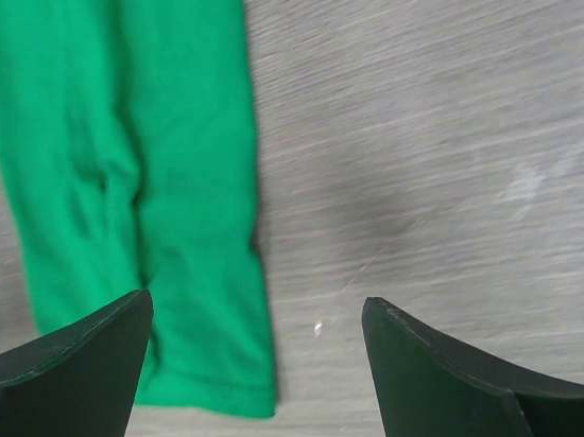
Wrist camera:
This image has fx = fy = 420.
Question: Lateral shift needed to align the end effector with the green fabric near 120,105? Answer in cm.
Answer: Around 8.4 centimeters to the left.

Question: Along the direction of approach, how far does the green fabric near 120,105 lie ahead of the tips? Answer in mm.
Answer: Looks like 146 millimeters.

